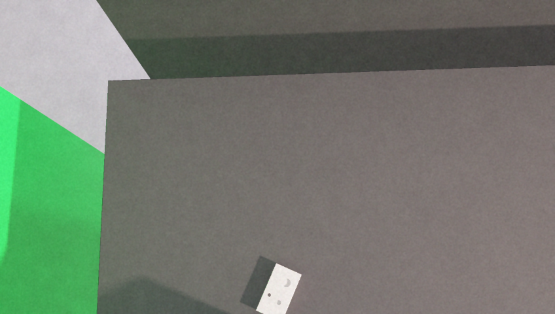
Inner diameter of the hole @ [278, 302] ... 0.007 meters
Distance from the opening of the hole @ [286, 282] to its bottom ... 0.003 meters
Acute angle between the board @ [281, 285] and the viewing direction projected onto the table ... 26°
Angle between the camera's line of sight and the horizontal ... 77°
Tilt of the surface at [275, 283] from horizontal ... 0°
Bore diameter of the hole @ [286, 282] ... 0.014 meters
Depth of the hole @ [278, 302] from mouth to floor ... 0.003 meters
